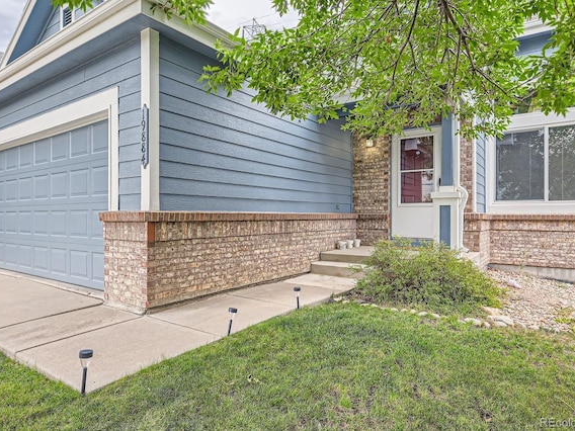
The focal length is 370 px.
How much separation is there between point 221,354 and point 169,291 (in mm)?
1548

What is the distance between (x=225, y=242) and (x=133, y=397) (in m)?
2.70

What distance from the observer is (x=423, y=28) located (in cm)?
292

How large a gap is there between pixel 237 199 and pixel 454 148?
3.49 m

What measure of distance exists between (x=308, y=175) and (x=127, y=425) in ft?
17.7

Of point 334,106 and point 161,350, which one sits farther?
point 334,106

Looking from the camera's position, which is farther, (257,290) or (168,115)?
(257,290)

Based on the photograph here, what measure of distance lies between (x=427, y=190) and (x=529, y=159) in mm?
1907

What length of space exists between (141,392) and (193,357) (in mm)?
530

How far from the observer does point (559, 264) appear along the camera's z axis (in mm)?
6590

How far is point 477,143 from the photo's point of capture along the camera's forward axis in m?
6.83

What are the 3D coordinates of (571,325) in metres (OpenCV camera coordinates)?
(2.92, 1.13, 3.83)

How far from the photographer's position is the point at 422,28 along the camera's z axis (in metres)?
2.91

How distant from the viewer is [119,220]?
4043mm

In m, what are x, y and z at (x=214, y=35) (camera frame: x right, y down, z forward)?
(-0.89, -2.18, 4.45)

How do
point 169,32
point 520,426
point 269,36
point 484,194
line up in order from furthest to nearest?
point 484,194, point 169,32, point 269,36, point 520,426

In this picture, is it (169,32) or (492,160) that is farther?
(492,160)

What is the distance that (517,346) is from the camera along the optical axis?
309 cm

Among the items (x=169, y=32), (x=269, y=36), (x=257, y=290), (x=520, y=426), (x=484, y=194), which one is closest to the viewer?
(x=520, y=426)

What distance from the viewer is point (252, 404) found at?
214cm

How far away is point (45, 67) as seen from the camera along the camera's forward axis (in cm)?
493

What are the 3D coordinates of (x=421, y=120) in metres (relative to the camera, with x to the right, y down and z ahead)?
(1.55, -1.10, 4.29)

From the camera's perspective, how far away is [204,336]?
126 inches
